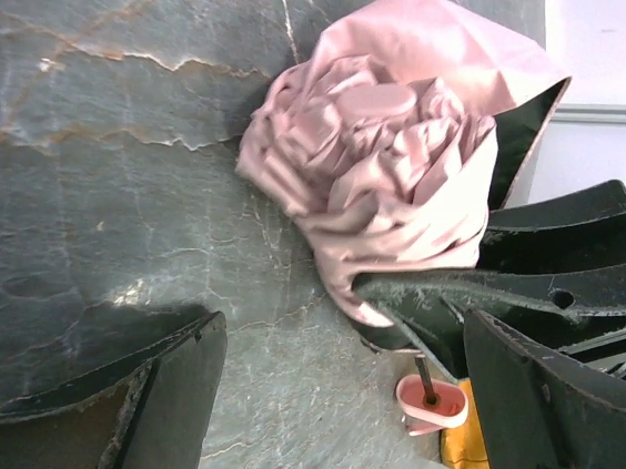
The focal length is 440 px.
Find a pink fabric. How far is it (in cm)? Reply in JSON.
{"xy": [370, 141], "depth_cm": 12.9}
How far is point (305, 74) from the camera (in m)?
0.14
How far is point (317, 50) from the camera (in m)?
0.14
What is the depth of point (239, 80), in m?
0.14
